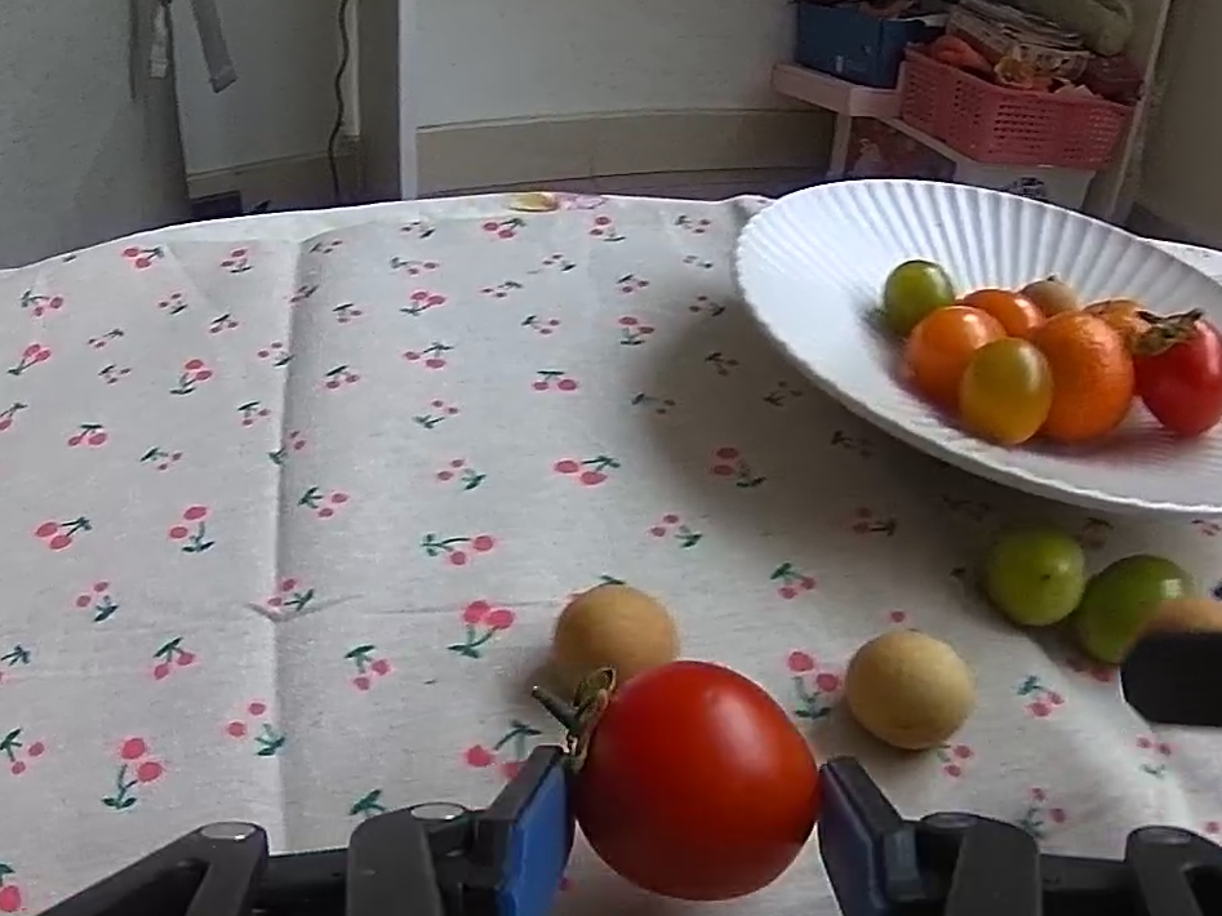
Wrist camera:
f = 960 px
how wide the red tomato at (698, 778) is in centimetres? 3.6
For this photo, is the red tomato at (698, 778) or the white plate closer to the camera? red tomato
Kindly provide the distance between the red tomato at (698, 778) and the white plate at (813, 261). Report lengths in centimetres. 22.8
